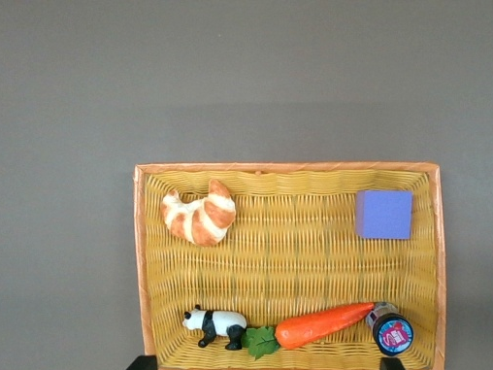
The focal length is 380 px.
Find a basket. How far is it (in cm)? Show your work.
Location: (292, 257)
Opposite edges: (138, 271), (444, 271)
Span in the image = 444 - 138 = 306 px
True span: about 39.3 cm
Distance from the camera = focal length * true span / span in the image = 380 * 39.3 / 306 = 48.8 cm
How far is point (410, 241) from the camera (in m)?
0.52
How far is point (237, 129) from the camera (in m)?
0.54
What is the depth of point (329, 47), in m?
0.53
